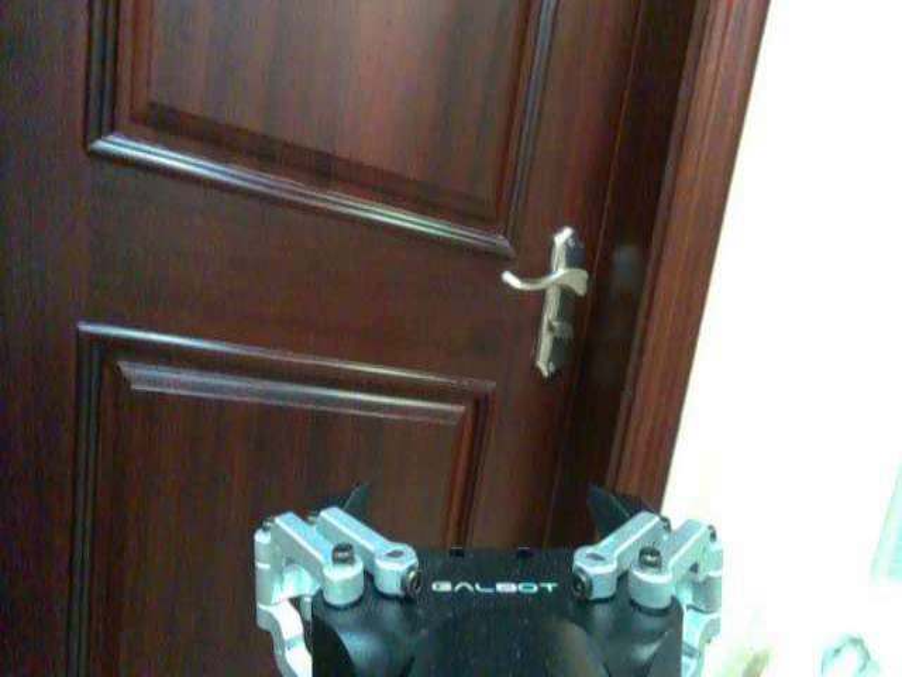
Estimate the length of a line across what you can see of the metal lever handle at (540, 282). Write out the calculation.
True size: about 10.0 cm
Edges: (506, 282), (587, 282)
Size in the image = 587 - 506 = 81 px
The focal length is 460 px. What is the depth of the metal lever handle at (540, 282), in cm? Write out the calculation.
Distance from the camera = focal length * true size / size in the image = 460 * 10.0 / 81 = 56.8 cm
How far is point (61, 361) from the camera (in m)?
0.45
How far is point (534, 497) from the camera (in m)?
0.66
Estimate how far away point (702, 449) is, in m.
0.61
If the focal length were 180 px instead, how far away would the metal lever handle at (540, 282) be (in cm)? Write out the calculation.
Distance from the camera = focal length * true size / size in the image = 180 * 10.0 / 81 = 22.2 cm
